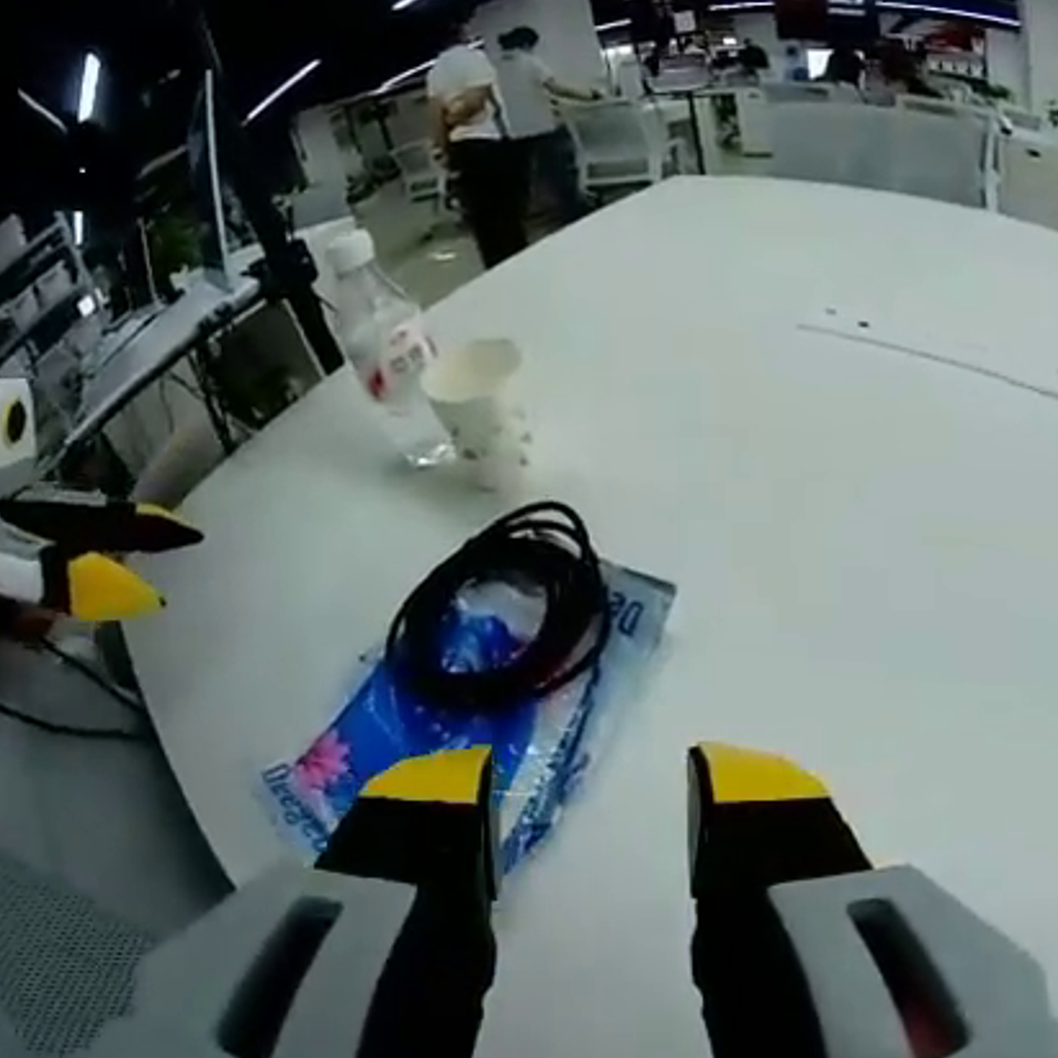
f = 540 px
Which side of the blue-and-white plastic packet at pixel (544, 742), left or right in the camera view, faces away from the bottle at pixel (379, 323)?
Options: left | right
right
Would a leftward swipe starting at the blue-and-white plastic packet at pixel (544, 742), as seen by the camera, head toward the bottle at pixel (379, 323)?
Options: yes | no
yes
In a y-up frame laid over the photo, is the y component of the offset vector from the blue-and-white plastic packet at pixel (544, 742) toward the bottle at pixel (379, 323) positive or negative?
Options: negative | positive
positive
